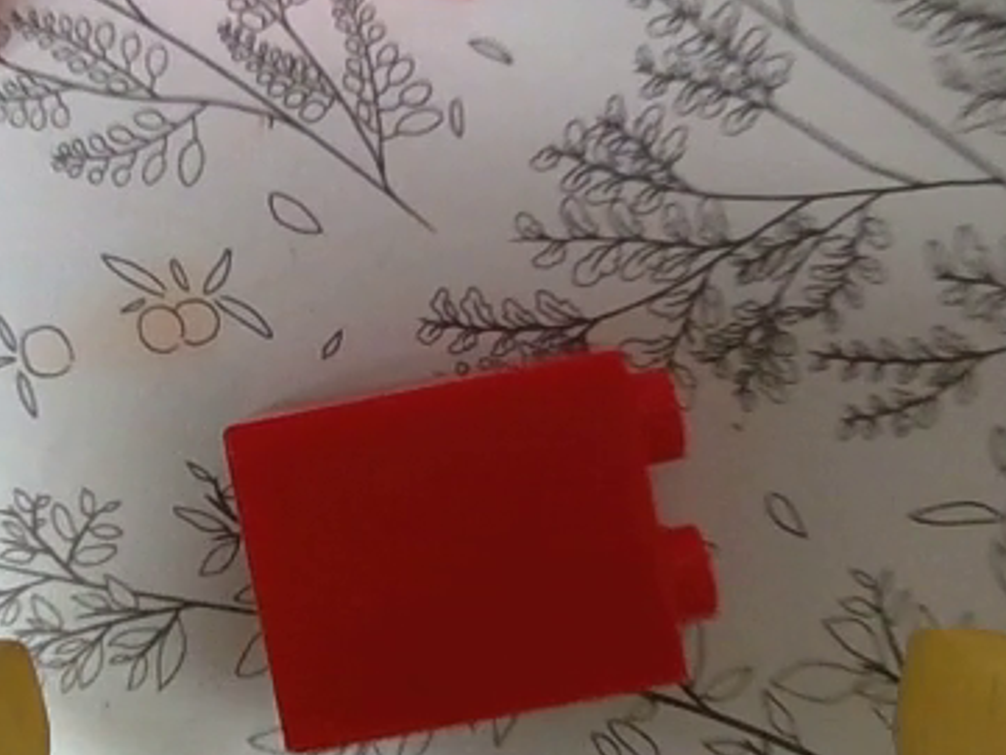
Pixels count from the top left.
Planning a pinch grasp on the red lego located at (x=461, y=553): how wide is it? Round it. Reply in plain English.
Best guess: 4 cm.
the depth at the red lego located at (x=461, y=553)? Round it. Reply in plain English.
About 10 cm.
